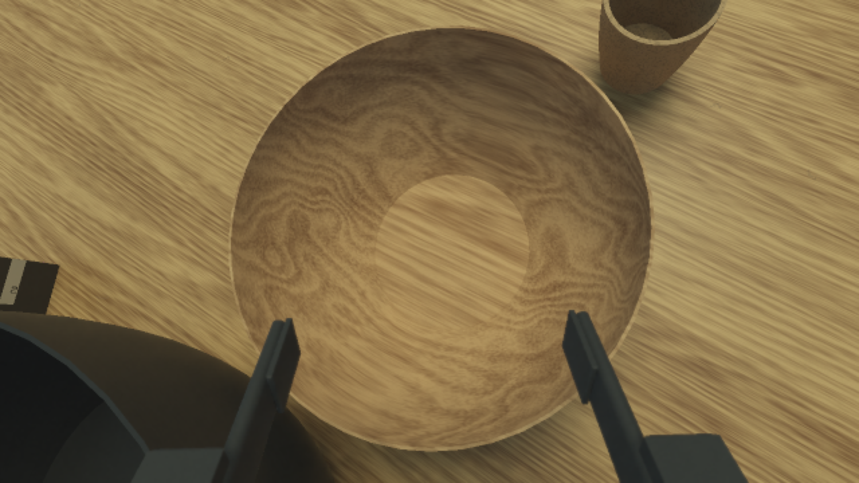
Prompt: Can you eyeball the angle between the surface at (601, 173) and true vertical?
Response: 26°

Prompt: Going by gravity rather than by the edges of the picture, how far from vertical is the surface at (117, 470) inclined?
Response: 90°

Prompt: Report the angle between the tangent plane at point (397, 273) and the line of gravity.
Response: 90°

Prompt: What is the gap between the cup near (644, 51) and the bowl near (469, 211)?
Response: 3.4 cm

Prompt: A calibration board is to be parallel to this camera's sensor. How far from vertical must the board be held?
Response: 74°

